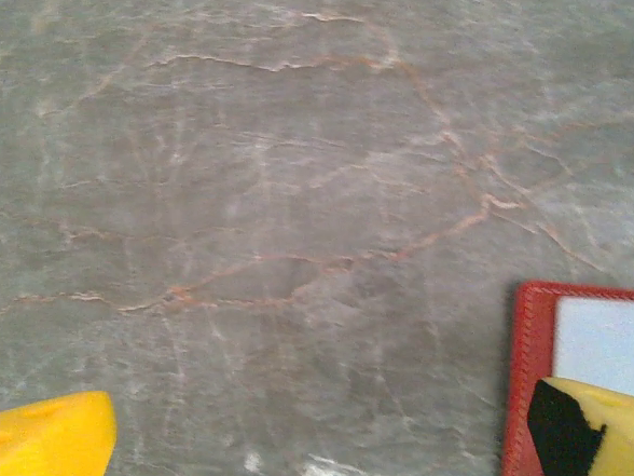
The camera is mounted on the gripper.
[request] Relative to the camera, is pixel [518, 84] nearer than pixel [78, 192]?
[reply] Yes.
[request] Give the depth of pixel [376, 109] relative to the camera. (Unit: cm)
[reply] The camera is 16.5 cm from pixel [376, 109].
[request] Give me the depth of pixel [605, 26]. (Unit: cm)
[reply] Looks like 15.5 cm.
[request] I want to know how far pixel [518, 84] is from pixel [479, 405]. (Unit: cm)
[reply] Looks like 11.8 cm.
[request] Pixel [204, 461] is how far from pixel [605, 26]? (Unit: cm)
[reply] Estimated: 22.2 cm.
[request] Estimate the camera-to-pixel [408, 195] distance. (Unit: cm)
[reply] It's about 16.0 cm away.
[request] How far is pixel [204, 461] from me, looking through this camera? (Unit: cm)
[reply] 16.3 cm.
